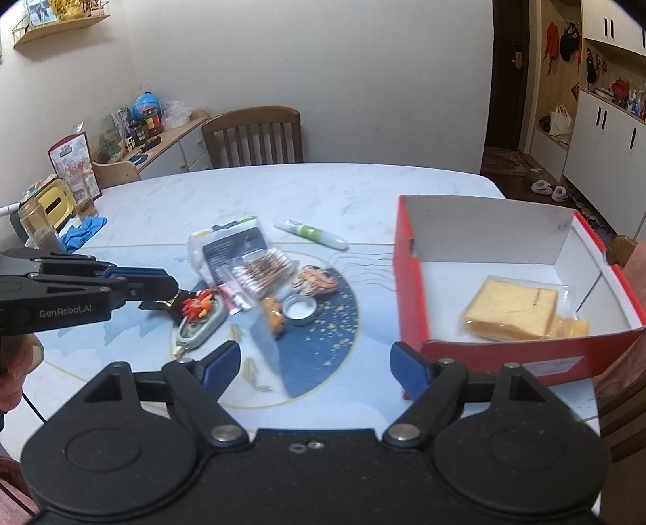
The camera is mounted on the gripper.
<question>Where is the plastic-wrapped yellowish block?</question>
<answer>It is inside the open red and white box on the table.</answer>
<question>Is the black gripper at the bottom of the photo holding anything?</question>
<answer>No, nothing visible.</answer>
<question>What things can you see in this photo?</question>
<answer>I can see a table with an open red and white box, a wrapped yellowish block, a pack of cotton swabs, a green and white tube and a roll of tape, with wooden chairs, white cabinets and shoes further back.</answer>
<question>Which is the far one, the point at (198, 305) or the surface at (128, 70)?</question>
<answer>The surface at (128, 70)</answer>
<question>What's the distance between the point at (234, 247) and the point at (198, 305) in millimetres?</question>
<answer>Around 102 millimetres</answer>
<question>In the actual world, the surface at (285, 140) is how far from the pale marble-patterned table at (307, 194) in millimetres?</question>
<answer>Around 783 millimetres</answer>
